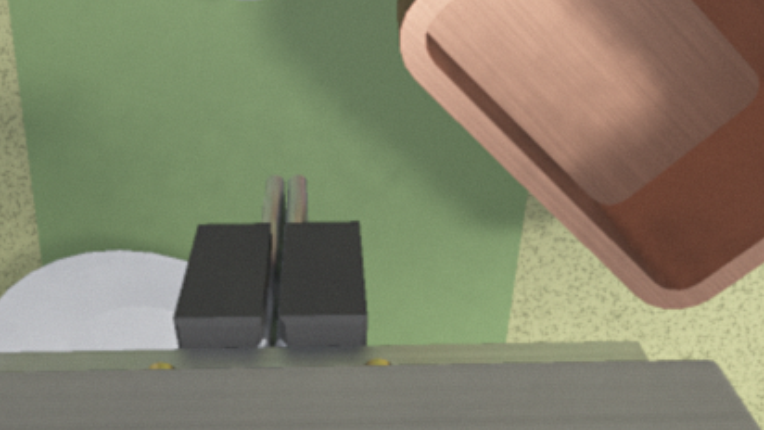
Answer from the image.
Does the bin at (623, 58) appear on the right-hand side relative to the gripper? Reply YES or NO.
YES
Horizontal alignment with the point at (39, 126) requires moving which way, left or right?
Left
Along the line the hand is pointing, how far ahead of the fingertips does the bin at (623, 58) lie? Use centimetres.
Approx. 12.1 centimetres
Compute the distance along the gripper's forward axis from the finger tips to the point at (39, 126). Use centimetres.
Approx. 14.0 centimetres
